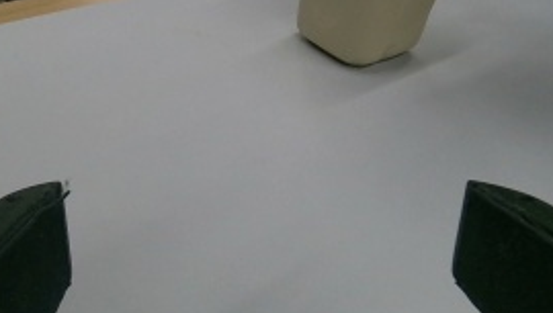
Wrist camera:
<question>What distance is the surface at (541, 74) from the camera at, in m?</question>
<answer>0.38 m</answer>
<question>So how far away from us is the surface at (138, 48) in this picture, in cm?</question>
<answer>35 cm</answer>
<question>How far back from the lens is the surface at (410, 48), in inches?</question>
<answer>15 in</answer>
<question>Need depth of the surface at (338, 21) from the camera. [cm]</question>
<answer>34 cm</answer>
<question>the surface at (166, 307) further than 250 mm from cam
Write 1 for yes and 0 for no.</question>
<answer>0</answer>
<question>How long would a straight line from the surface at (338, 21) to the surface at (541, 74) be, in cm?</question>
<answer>17 cm</answer>
